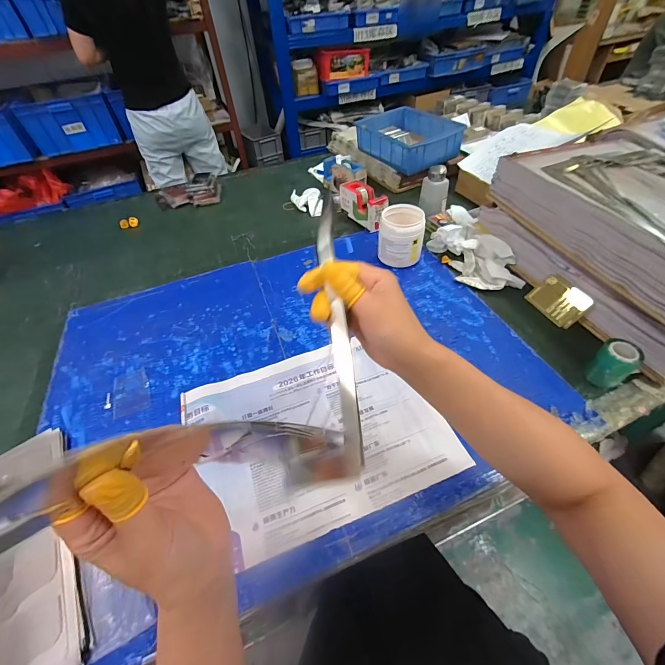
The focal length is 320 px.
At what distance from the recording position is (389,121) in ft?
3.33

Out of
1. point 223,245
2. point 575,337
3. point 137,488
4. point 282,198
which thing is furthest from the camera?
point 282,198

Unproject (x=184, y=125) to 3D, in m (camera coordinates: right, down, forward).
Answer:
(-0.702, -0.984, 1.533)

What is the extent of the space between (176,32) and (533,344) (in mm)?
2137

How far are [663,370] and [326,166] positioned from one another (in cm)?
89.5

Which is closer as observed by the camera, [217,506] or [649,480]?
[217,506]

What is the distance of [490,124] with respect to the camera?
3.285ft

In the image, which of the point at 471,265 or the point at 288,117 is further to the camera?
the point at 288,117

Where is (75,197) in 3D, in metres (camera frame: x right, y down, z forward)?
(-1.516, -0.796, 1.906)

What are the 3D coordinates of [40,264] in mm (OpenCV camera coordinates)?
(-758, -177, 837)

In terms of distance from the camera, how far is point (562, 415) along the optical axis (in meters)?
0.48

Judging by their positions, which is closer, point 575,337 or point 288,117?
point 575,337

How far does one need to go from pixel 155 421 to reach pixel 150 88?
159.5 cm

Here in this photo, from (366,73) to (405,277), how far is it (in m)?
1.79

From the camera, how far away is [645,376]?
50.3cm

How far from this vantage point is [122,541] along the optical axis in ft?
0.59

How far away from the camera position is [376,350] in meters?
0.30

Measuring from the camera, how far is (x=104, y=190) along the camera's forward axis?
1.97 metres

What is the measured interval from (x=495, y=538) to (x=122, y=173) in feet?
8.75

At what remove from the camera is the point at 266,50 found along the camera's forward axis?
206.3cm

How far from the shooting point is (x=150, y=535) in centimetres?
18.3

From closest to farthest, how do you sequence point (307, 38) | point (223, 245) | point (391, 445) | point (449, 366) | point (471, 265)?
point (449, 366) → point (391, 445) → point (471, 265) → point (223, 245) → point (307, 38)

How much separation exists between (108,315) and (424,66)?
224.7 centimetres
